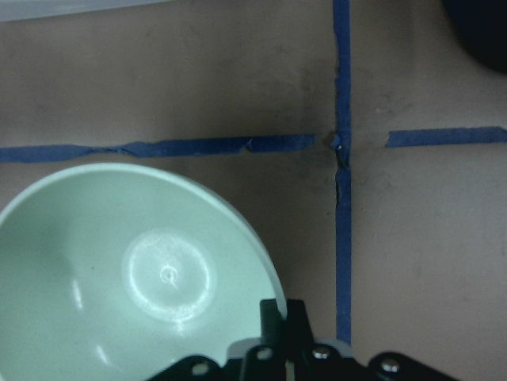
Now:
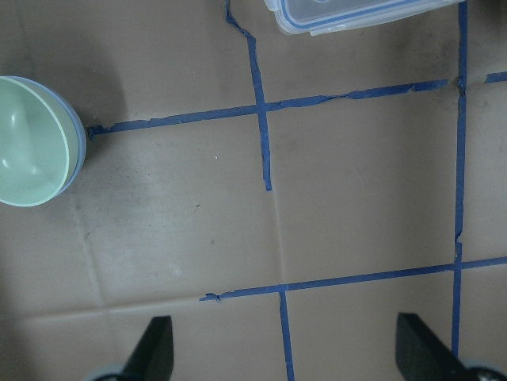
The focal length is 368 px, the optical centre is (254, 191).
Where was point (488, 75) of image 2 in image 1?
[391, 134]
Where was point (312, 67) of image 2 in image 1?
[51, 90]
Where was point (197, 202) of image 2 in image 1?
out of view
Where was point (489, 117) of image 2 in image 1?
[394, 211]
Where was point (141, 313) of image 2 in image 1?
out of view
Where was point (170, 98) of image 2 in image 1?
out of view
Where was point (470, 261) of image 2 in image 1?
out of view
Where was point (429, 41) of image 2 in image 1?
[279, 61]
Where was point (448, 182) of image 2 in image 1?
[321, 324]
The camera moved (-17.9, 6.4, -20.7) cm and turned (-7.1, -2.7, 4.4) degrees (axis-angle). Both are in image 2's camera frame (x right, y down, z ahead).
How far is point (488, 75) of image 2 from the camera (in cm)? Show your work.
In image 1: (391, 134)
Lens distortion: small
With the camera's turn undone = (391, 134) rotated by (7.1, 2.7, -4.4) degrees = (409, 73)
Parallax in x = 409 - 488 = -79 px
Pixels from centre = 409 - 254 = 155 px
Depth = (focal length * move right - pixels from centre * move ahead) / parallax = (368 * (-17.9) - 155 * (-20.7)) / (-79) = (-6587.2 - (-3208.5)) / (-79) = -3378.7 / (-79) = 42.8 cm
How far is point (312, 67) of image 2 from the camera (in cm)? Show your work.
In image 1: (51, 90)
Lens distortion: small
With the camera's turn undone = (51, 90) rotated by (7.1, 2.7, -4.4) degrees = (57, 58)
Parallax in x = 57 - 312 = -255 px
Pixels from centre = 57 - 254 = -197 px
Depth = (focal length * move right - pixels from centre * move ahead) / parallax = (368 * (-17.9) - (-197) * (-20.7)) / (-255) = (-6587.2 - 4077.9) / (-255) = -10665.1 / (-255) = 41.8 cm
